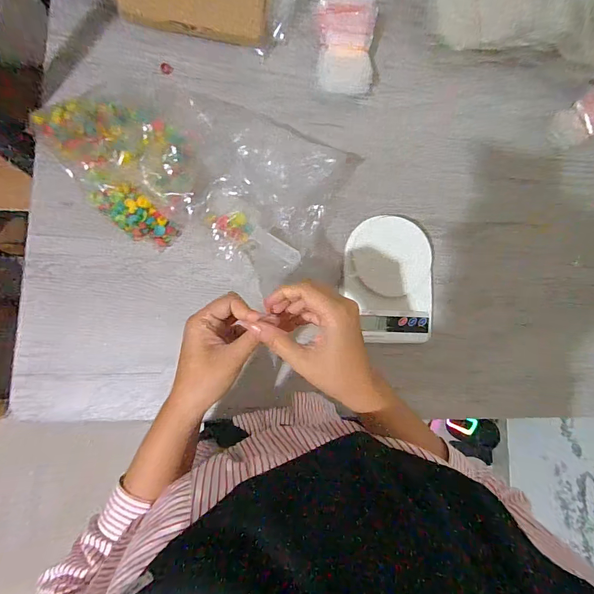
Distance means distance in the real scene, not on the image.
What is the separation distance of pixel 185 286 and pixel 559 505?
1.10 metres

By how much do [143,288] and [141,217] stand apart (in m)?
0.10

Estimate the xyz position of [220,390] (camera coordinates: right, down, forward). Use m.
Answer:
(-0.064, 0.080, 0.313)

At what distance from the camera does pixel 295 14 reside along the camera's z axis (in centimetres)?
55.2

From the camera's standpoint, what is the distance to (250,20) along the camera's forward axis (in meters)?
0.56

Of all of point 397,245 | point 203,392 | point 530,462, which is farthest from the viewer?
point 530,462

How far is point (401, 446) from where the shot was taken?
0.29m

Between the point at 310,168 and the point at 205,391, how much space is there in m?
0.32

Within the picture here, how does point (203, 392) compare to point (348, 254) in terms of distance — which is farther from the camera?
point (348, 254)

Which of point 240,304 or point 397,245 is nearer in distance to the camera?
point 240,304

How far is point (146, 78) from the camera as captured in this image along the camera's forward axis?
51.3 centimetres

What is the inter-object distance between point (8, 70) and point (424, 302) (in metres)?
0.68

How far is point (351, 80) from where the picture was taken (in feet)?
1.82

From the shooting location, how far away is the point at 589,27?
0.52 m

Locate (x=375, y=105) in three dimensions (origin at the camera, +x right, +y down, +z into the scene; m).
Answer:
(0.122, -0.290, 0.556)

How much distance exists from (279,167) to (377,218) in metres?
0.15

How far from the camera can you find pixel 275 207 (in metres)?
0.51

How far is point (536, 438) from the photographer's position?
98.4 centimetres

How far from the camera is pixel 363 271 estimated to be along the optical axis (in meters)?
0.51

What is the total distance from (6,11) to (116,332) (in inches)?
17.83

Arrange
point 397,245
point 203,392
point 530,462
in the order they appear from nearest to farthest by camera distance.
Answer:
point 203,392 → point 397,245 → point 530,462

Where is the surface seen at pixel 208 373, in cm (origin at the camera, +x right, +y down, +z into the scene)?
(-7.3, 6.4, 30.8)
